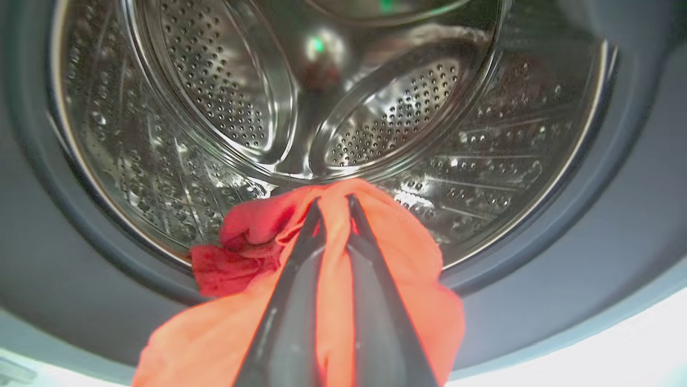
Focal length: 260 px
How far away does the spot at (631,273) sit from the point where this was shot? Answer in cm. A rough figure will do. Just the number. 14
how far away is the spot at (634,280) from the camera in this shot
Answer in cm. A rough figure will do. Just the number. 14
